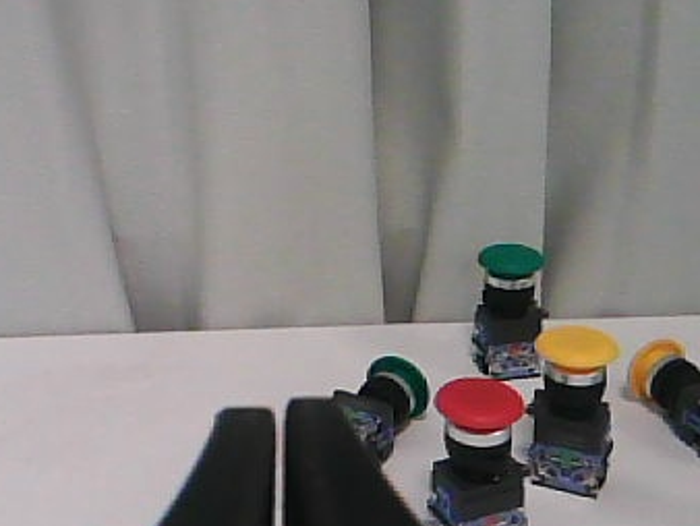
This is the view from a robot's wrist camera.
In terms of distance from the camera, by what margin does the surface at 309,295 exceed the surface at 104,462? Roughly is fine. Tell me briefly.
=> Looks like 6 inches.
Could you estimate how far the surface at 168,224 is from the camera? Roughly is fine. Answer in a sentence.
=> Its depth is about 26 inches.
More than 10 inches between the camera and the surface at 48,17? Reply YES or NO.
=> YES
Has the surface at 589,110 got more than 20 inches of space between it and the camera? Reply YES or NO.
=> YES
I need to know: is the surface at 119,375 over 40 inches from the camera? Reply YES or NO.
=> NO
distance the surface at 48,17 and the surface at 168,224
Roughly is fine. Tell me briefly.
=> approx 6 inches
